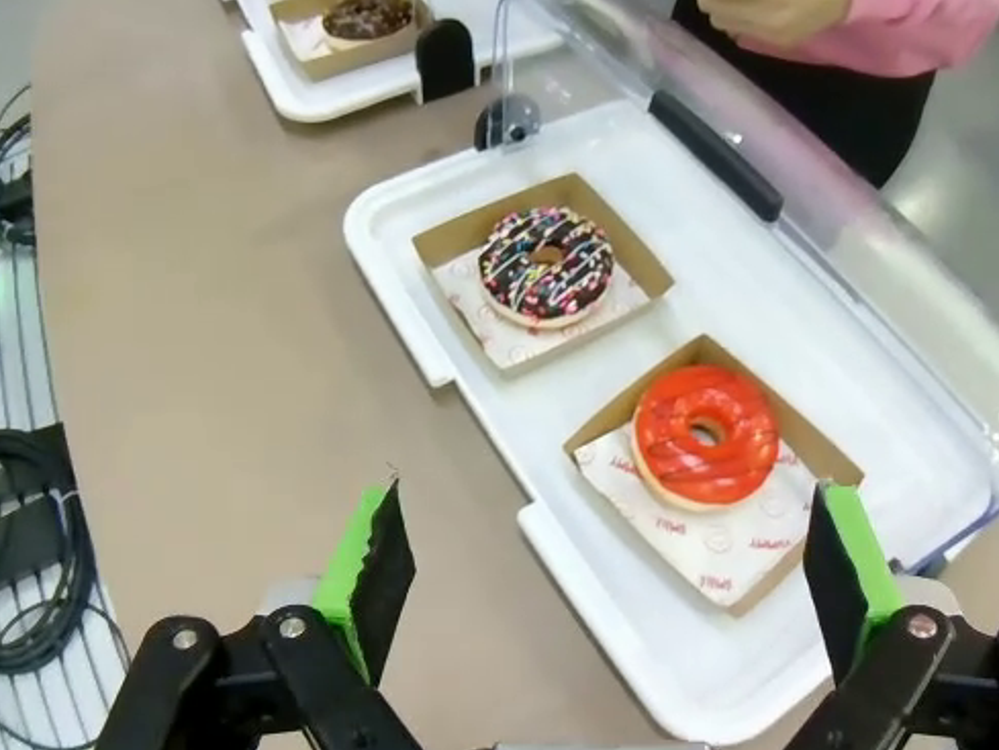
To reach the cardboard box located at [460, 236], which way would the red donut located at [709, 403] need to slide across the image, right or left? left
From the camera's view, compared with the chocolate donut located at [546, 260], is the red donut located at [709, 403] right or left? right
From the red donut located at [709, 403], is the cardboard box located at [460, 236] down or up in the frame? up
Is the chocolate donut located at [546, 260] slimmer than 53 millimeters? no
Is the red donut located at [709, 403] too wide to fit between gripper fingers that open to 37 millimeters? yes
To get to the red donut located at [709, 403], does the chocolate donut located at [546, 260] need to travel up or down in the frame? down
